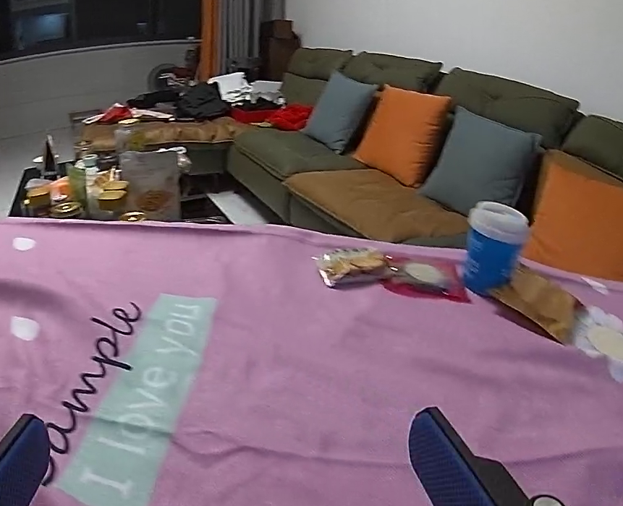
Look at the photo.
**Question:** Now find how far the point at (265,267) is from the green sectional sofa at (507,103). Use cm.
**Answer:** I'd say 159.1 cm.

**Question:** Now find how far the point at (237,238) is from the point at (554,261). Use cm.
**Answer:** I'd say 105.6 cm.

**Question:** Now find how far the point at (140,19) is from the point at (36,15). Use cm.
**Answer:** I'd say 115.2 cm.

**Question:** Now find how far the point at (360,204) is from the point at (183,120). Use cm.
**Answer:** I'd say 155.8 cm.

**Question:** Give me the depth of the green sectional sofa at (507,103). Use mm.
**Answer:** About 1595 mm.

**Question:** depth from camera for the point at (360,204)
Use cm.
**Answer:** Approximately 149.3 cm.

